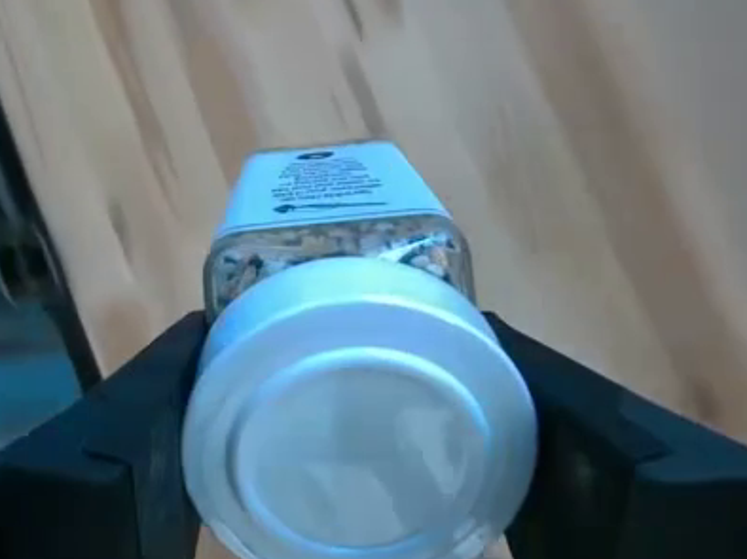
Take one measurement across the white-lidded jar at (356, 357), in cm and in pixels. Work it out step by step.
Actual size: about 3.6 cm
Edges: (201, 357), (507, 357)
Apparent size = 507 - 201 = 306 px
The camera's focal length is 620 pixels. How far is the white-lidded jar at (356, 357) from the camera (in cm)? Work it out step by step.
Depth = focal length * actual size / apparent size = 620 * 3.6 / 306 = 7.3 cm
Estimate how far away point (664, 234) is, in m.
0.282
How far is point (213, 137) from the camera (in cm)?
36.9
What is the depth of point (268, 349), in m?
0.072
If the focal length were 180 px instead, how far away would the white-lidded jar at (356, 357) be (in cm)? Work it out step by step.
Depth = focal length * actual size / apparent size = 180 * 3.6 / 306 = 2.1 cm
